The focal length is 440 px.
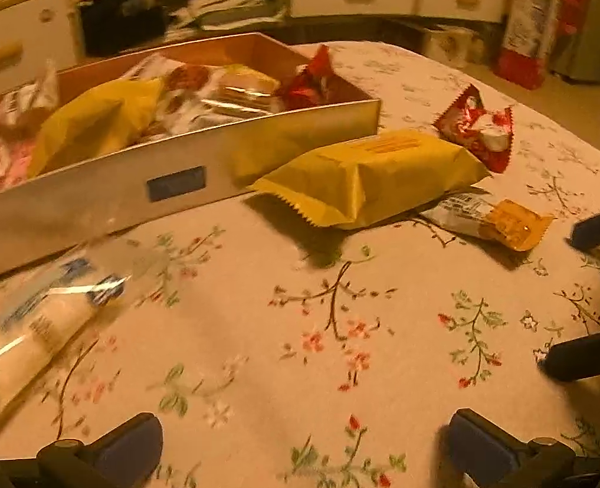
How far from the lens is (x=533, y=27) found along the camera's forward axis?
132.5cm

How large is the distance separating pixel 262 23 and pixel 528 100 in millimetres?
969

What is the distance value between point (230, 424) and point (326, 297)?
0.071 metres

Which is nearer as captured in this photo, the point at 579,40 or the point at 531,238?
the point at 531,238

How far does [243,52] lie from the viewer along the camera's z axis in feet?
1.280

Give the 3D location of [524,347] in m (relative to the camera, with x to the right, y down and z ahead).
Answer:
(0.099, 0.042, 0.172)

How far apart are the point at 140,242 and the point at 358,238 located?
4.39 inches

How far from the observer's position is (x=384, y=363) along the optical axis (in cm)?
16.5

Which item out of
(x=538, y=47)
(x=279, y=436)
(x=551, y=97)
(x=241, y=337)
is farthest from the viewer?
(x=551, y=97)

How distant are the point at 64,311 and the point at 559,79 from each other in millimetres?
2156

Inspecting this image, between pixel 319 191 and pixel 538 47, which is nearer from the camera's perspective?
pixel 319 191

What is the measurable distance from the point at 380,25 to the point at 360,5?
36.9 cm

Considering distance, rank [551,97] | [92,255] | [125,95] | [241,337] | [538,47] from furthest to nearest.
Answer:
[551,97] > [538,47] > [125,95] > [92,255] > [241,337]

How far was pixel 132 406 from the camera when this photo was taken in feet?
0.492

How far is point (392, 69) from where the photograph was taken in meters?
0.454

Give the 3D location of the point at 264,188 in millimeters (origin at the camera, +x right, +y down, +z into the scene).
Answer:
(-19, -29, 231)

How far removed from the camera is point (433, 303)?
0.624 feet

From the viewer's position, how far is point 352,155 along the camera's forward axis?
211 millimetres

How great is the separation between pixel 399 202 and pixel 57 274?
171 millimetres

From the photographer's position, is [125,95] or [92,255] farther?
[125,95]

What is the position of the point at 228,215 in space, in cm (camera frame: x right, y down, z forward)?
(-3.8, -1.6, 23.4)

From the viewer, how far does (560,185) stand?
28.7 cm

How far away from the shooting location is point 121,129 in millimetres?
224
